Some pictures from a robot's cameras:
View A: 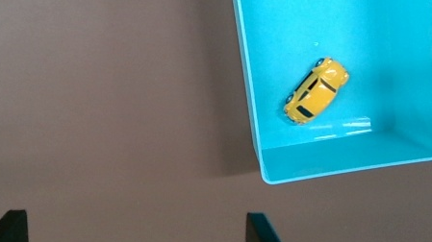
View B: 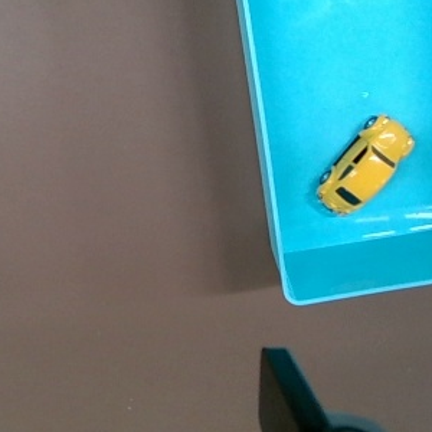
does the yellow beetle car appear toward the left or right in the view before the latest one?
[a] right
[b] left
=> [a] right
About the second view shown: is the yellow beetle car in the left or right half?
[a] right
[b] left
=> [a] right
